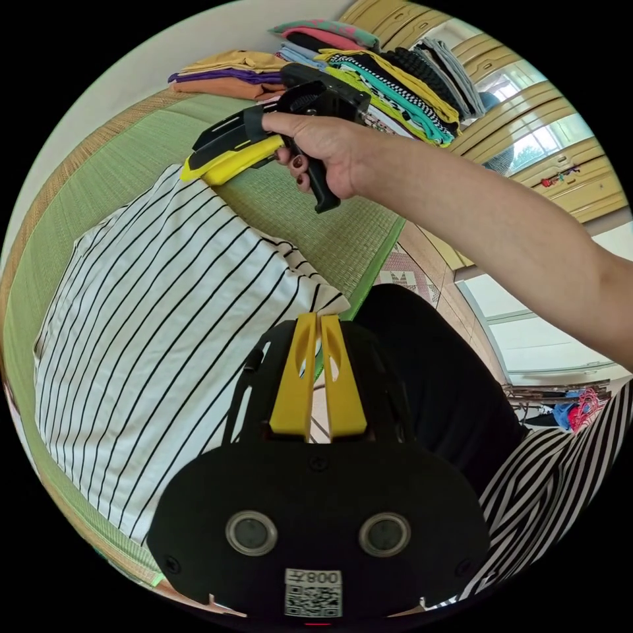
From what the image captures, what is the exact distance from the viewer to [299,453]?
50mm

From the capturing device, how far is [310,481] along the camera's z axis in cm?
4.3

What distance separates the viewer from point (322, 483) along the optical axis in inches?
1.66

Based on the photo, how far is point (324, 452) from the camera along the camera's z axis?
0.165 feet

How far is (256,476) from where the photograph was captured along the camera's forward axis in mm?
43
